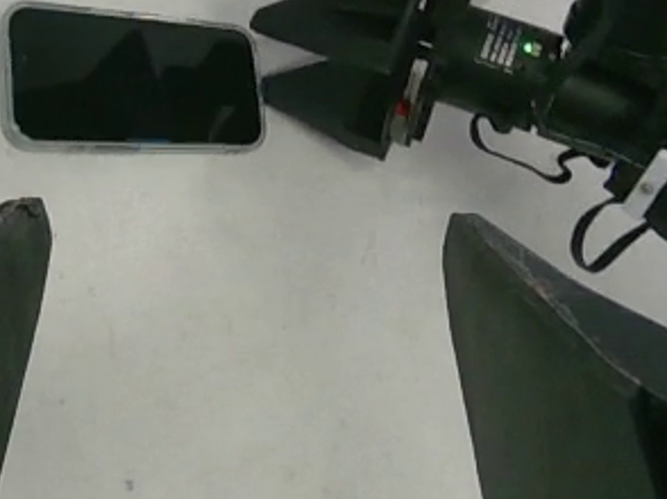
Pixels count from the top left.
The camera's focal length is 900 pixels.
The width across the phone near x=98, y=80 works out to 3 inches.
